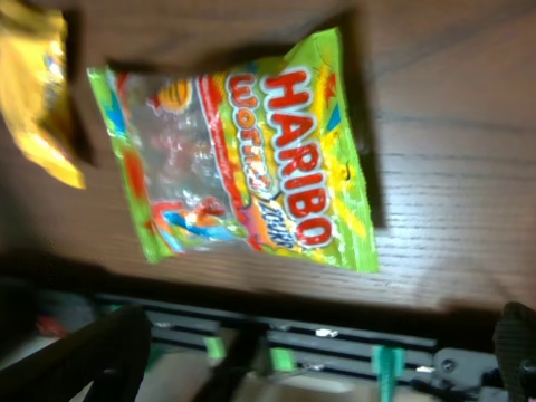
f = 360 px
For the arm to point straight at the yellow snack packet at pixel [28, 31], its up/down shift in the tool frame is 73 mm up.
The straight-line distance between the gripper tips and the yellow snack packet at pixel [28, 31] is 273 mm.
